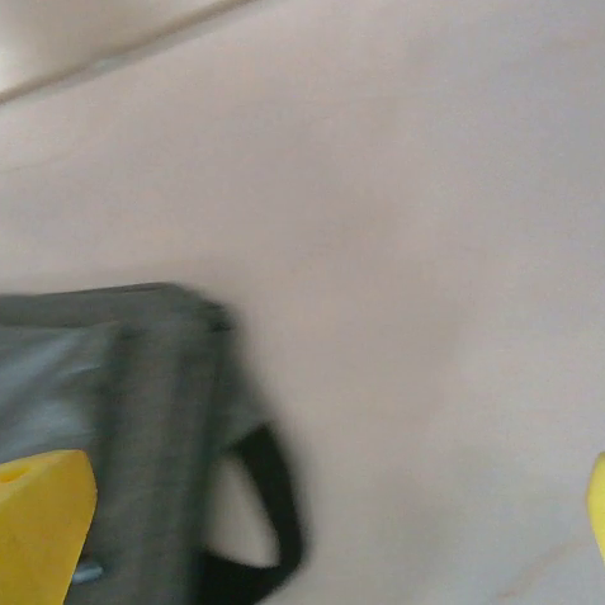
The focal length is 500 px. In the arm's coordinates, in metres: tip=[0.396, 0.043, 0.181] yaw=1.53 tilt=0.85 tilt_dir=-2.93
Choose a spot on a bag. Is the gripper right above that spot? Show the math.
Bag: pixel (58, 378)
Going straight down, the gripper lands at: (428, 481)
Error right in the picture ≈ -0.182 m
Error up in the picture ≈ 0.048 m
Picture right, in the arm's axes = (cos(yaw), sin(yaw)) = (cos(1.53), sin(1.53)) = (0.041, 0.999)
Picture up, in the arm's axes = (-sin(yaw), cos(yaw)) = (-0.999, 0.041)
Move = error right · picture right + error up · picture up = -0.182 · (0.041, 0.999) + 0.048 · (-0.999, 0.041) = (-0.055, -0.180) m
New position = tip + move = (0.396, 0.043) + (-0.055, -0.180) = (0.341, -0.137) m
Distance to move = √((-0.055)² + (-0.180)²) = 0.188 m
Lined up (within 0.02 m)? 0.188 ≥ 0.02, so no
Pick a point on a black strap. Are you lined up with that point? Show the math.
Black strap: pixel (274, 505)
Going straight down, the gripper lands at: (428, 481)
Error right in the picture ≈ -0.079 m
Error up in the picture ≈ -0.012 m
Picture right, in the arm's axes = (cos(yaw), sin(yaw)) = (cos(1.53), sin(1.53)) = (0.041, 0.999)
Picture up, in the arm's axes = (-sin(yaw), cos(yaw)) = (-0.999, 0.041)
Move = error right · picture right + error up · picture up = -0.079 · (0.041, 0.999) + (-0.012) · (-0.999, 0.041) = (0.009, -0.079) m
New position = tip + move = (0.396, 0.043) + (0.009, -0.079) = (0.405, -0.036) m
Distance to move = √(0.009² + (-0.079)²) = 0.080 m
Lined up (within 0.02 m)? 0.080 ≥ 0.02, so no
